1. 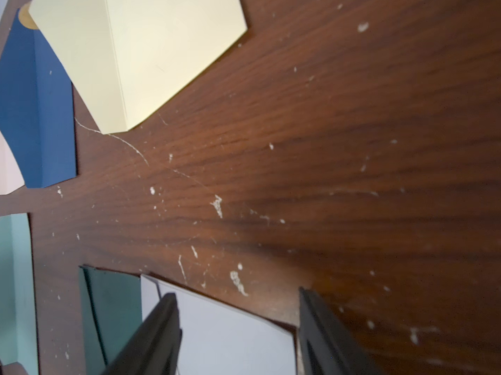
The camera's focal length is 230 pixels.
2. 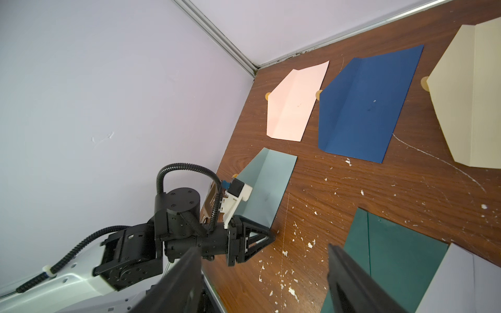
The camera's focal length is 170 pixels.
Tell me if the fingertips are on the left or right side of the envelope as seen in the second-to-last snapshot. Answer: Right.
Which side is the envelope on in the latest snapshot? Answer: Right.
